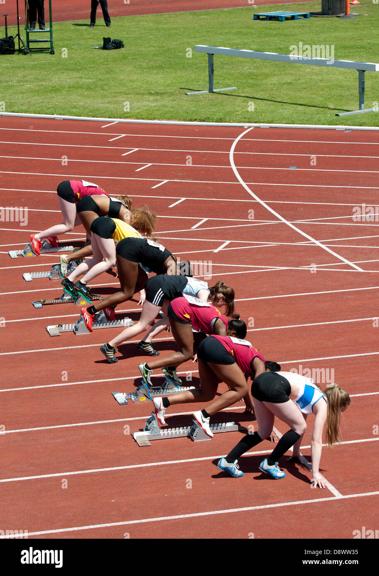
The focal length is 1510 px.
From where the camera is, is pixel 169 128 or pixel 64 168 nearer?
pixel 64 168

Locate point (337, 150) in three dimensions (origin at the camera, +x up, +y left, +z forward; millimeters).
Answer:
(3349, -3601, 36781)

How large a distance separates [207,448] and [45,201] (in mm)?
17286

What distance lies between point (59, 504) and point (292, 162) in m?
23.1

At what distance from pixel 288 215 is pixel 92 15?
1779 inches

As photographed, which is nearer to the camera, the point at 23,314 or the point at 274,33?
the point at 23,314

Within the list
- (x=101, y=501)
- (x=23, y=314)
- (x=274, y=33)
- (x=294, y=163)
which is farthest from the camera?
(x=274, y=33)

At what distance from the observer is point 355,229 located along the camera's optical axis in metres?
26.9

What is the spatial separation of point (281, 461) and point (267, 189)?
1806 centimetres

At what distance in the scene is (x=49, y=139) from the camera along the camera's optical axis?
4050 centimetres

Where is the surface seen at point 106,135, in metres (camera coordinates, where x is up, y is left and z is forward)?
(4.13, 2.25, 41.03)

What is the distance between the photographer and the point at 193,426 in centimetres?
1467

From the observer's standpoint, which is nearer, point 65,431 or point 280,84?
point 65,431

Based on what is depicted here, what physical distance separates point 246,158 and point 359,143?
3515 millimetres

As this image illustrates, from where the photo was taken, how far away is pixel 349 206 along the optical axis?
95.9 ft

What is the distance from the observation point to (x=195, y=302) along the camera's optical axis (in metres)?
15.6

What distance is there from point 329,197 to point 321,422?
17786 millimetres

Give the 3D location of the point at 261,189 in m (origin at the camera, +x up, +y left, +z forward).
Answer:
(2.05, -1.52, 31.70)

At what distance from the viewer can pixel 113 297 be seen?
1886cm

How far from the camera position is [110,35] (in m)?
69.7

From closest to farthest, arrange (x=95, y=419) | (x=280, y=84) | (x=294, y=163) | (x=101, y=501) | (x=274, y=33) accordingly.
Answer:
(x=101, y=501) < (x=95, y=419) < (x=294, y=163) < (x=280, y=84) < (x=274, y=33)

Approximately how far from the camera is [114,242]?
20203 millimetres

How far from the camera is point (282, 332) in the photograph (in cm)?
1922
